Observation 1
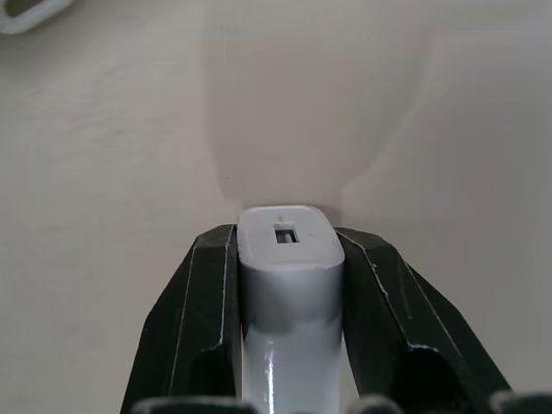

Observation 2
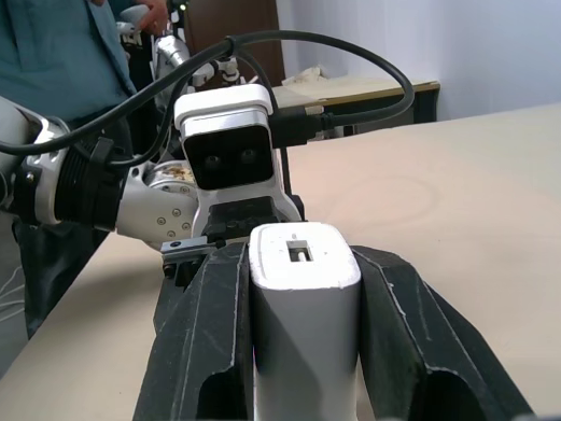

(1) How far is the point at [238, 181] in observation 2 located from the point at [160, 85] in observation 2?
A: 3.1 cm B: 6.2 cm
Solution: B
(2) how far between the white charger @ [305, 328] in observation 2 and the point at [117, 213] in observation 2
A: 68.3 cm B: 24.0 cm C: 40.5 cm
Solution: B
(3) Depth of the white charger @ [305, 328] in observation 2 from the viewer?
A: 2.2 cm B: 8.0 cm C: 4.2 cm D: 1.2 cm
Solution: B
